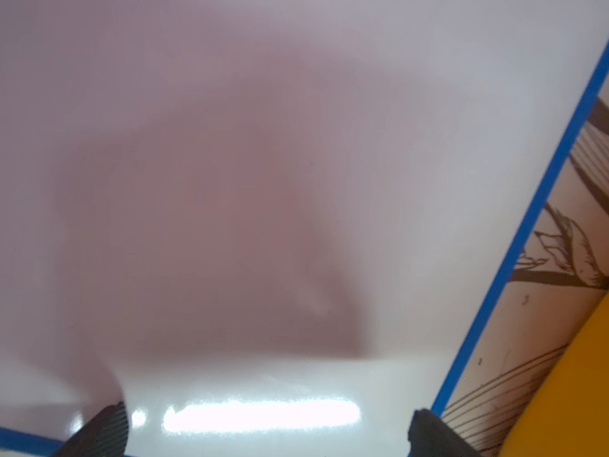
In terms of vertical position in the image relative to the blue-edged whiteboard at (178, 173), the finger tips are further down.
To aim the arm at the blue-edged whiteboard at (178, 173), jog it 2.7 centimetres to the left and 6.7 centimetres up.
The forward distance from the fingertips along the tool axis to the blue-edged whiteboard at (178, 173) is 2.8 centimetres.
